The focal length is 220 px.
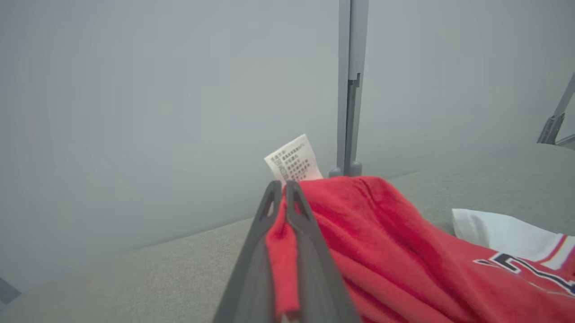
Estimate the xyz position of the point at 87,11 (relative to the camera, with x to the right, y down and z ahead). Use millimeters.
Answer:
(-336, -269, 348)

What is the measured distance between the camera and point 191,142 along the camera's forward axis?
1.667 ft

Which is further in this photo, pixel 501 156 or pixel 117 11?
pixel 501 156

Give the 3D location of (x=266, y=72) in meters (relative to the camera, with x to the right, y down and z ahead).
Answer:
(-0.045, -0.220, 0.486)

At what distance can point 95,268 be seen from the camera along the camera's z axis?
11.97 inches

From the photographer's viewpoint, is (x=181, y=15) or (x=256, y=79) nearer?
(x=181, y=15)

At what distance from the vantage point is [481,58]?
0.63 m

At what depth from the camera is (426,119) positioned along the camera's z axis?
27.15 inches

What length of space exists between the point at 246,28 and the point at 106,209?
52.2 centimetres

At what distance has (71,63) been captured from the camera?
1.223ft

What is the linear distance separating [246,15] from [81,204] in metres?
0.55

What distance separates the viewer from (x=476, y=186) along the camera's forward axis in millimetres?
350

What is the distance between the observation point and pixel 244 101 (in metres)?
0.50

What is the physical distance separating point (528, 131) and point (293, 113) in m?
1.05

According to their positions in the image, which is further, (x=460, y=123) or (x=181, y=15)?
(x=460, y=123)

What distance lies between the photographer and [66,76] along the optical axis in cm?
37.9

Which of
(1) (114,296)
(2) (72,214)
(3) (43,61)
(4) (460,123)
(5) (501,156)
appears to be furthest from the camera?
(4) (460,123)

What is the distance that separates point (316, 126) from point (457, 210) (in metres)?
0.39

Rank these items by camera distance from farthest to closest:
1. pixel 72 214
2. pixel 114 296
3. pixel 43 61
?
pixel 72 214
pixel 43 61
pixel 114 296

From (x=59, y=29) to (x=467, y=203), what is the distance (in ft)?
2.33

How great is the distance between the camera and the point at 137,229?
0.56m

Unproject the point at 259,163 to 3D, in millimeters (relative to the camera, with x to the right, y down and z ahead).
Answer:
(-73, -20, 589)

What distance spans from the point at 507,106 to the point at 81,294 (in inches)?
48.66
